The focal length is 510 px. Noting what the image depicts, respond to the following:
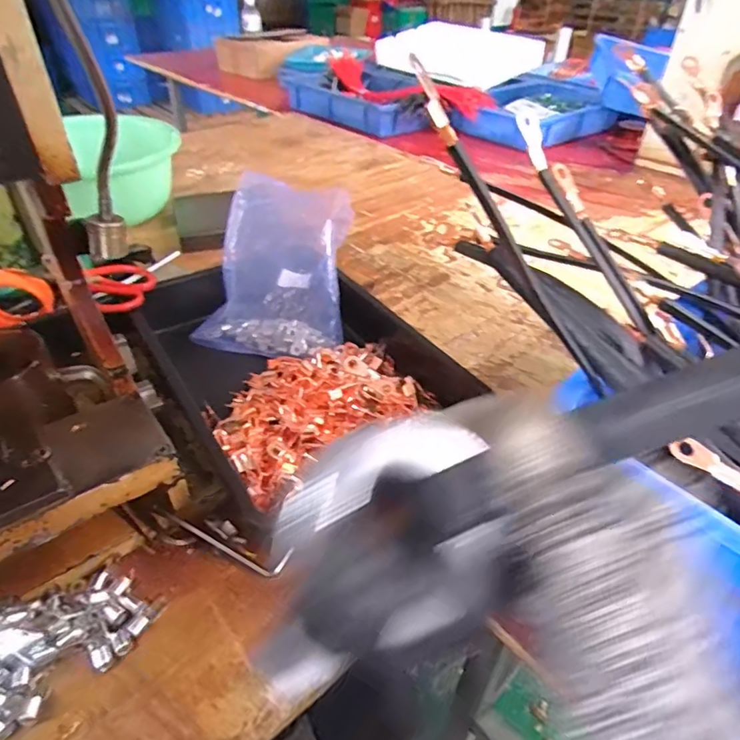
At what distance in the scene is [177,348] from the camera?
2.019 ft

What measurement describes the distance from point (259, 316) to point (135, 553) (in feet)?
1.069

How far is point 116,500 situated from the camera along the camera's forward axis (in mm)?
386

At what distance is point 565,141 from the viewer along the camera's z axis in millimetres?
1321

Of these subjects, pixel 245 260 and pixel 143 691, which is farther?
pixel 245 260

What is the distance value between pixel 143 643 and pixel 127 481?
0.377 feet

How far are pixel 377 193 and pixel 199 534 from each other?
77.2 cm

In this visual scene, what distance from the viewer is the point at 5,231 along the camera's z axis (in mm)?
646

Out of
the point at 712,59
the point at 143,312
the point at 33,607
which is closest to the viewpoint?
the point at 33,607

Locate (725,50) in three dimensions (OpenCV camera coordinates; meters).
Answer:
(0.708, -0.637, 1.024)

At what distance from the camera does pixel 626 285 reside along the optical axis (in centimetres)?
41.6

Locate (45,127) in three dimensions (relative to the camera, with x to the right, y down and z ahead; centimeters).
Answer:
(-15.4, -11.5, 24.4)

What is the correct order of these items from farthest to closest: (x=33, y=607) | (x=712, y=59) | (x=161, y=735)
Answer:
1. (x=712, y=59)
2. (x=33, y=607)
3. (x=161, y=735)

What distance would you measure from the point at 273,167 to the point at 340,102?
0.452 metres

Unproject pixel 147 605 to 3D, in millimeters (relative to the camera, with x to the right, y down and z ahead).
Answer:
(-165, 174, 381)

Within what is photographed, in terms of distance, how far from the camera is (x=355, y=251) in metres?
0.803

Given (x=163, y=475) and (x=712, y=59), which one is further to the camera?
(x=712, y=59)

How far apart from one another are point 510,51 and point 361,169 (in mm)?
974

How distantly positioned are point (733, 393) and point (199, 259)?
0.693 metres

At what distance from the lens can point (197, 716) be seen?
330 mm

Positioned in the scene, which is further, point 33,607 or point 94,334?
point 94,334

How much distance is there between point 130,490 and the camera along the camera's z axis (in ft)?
1.272

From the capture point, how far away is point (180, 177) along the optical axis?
100.3cm
